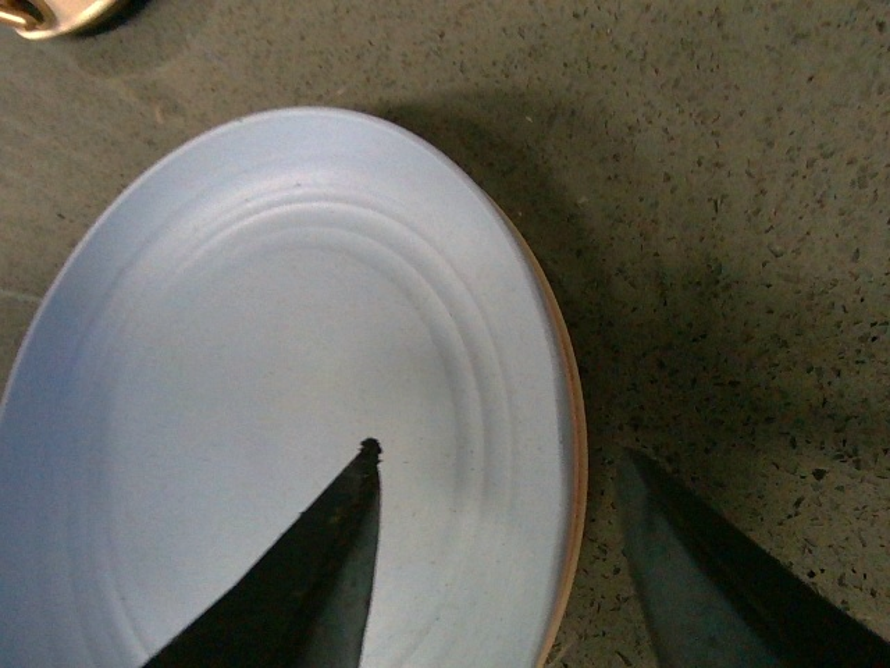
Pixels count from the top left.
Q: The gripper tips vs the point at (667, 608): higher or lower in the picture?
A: higher
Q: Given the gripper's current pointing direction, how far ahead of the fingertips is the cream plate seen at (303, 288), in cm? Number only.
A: 9.7
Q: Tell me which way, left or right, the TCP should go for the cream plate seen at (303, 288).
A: left
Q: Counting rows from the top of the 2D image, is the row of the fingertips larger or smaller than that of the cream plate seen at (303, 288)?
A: larger
